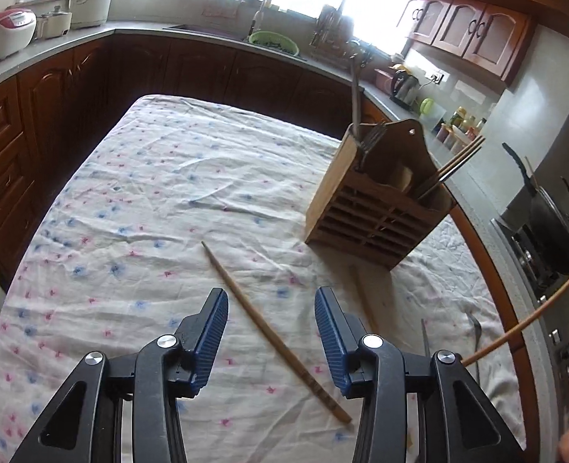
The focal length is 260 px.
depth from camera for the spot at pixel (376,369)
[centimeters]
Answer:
approx. 6.8 cm
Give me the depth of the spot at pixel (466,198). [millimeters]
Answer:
approx. 601 mm
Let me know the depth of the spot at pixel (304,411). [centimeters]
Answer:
approx. 18.2 cm
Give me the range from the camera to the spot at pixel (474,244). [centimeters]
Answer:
approx. 54.6 cm
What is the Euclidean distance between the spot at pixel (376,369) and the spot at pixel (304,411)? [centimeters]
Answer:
approx. 16.1 cm
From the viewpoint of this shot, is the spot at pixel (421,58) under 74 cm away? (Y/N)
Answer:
N
